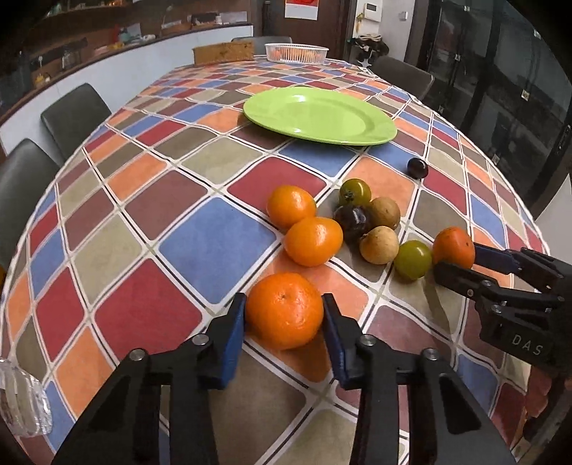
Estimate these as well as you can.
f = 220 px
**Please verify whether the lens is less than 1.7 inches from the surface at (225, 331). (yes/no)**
No

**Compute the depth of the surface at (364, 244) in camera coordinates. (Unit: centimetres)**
14.1 centimetres or so.

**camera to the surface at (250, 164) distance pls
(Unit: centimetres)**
Roughly 20.9 centimetres.

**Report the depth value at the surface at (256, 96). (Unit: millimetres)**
That's 289 millimetres.

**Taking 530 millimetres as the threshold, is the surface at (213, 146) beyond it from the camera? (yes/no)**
No

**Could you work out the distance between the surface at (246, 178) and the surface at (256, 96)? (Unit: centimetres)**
I get 19.6 centimetres.

